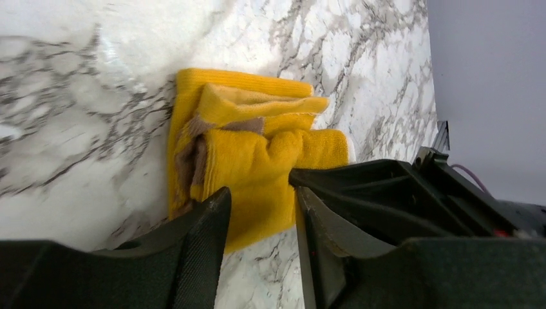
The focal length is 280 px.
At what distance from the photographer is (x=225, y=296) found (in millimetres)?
193

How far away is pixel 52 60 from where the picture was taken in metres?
0.11

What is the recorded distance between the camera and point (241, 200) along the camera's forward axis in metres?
0.17

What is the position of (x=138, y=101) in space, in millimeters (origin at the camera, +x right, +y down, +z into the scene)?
(-70, -29, 141)

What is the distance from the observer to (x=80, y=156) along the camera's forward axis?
12.3cm

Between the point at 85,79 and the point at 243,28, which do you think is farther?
the point at 243,28

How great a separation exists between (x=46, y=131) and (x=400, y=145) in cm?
46.5

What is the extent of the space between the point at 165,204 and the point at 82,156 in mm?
48

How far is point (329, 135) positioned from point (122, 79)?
0.15 m

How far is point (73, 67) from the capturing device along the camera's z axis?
0.12 m

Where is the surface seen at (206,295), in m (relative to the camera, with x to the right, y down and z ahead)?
(-0.026, 0.051, 0.103)

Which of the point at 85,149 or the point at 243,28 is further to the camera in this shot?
the point at 243,28

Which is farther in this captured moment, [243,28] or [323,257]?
[243,28]

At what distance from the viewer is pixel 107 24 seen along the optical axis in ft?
0.42

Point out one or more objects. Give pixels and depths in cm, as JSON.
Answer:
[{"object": "mustard-yellow towel", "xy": [257, 155], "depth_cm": 16.9}]

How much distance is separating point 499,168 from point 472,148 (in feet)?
0.27

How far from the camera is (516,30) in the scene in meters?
0.52

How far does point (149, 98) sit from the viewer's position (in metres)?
0.14
